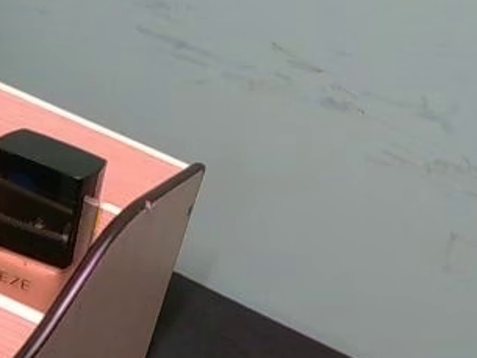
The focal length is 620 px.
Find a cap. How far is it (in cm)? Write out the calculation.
Pixel: (39, 180)
Endpoints: (19, 254), (57, 140)
Span in the image = sqrt((57 - 19)**2 + (254 - 140)**2) = 120 px
Physical span ~ 4.6 cm
Distance from the camera = focal length * physical span / span in the image = 620 * 4.6 / 120 = 23.8 cm
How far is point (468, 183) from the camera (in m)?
0.413
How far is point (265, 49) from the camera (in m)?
0.418
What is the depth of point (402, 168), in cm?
42.1
